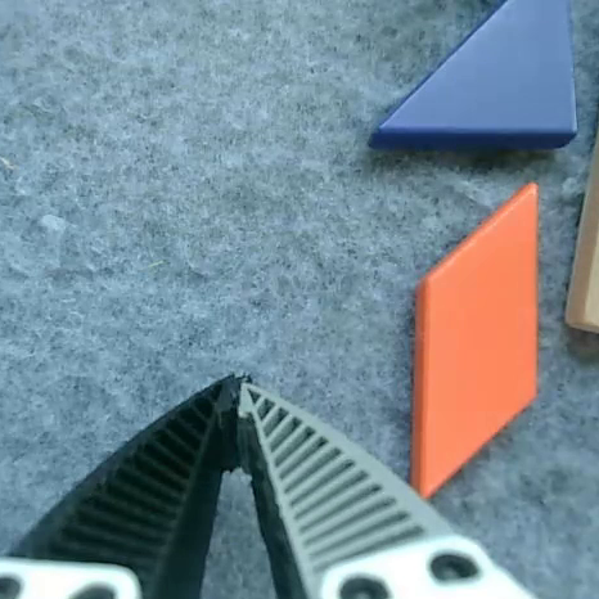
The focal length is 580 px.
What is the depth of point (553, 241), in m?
0.14
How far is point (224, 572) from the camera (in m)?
0.13
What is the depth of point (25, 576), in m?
0.07
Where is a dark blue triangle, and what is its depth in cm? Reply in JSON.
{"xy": [500, 93], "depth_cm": 13.1}
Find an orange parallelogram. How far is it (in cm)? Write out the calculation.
Pixel: (474, 363)
Edges: (417, 338), (536, 342)
Apparent size = √((536 − 417)² + (342 − 338)²) = 119 px
True size ≈ 2.6 cm
Depth = focal length × true size ÷ apparent size = 580 × 2.6 ÷ 119 = 12.7 cm
